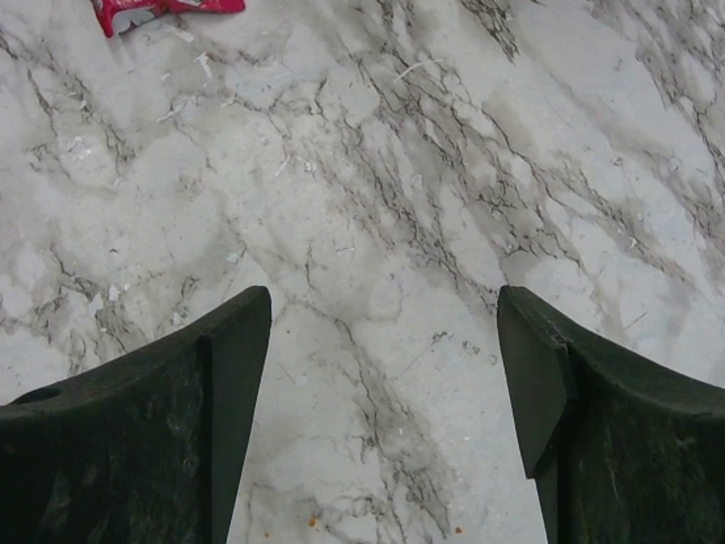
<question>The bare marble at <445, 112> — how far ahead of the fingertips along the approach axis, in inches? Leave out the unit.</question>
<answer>8.0</answer>
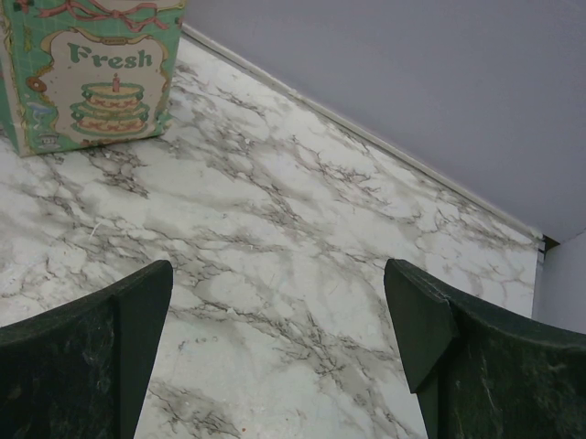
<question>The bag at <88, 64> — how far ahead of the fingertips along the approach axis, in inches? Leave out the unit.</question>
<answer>11.6</answer>
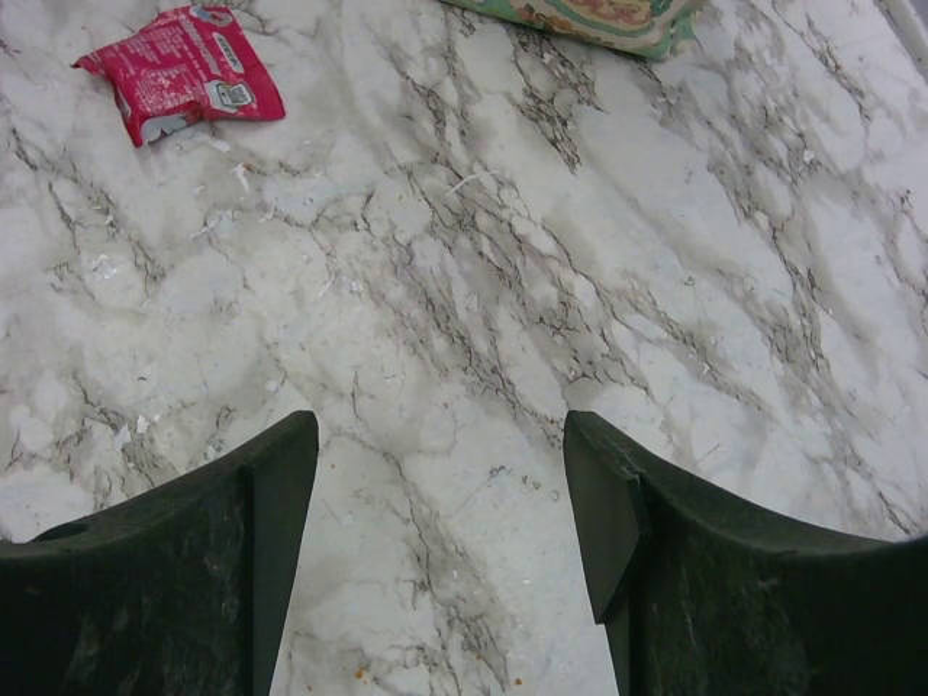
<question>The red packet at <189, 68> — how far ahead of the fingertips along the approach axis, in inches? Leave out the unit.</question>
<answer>10.1</answer>
